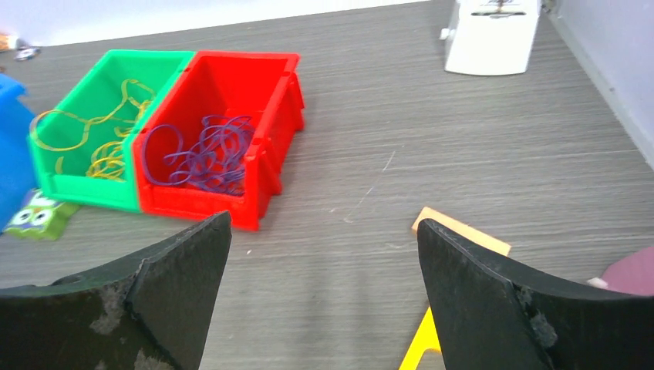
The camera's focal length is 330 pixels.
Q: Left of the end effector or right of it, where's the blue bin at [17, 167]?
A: Pretty sure it's left.
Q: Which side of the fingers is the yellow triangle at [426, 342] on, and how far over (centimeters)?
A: 7.1 centimeters to the right, roughly.
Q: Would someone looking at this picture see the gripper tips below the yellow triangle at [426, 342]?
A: No.
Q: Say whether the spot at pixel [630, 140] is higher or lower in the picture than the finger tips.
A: In the picture, the spot at pixel [630, 140] appears higher than the finger tips.
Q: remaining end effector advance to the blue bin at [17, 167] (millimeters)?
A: Around 151 millimeters forward.
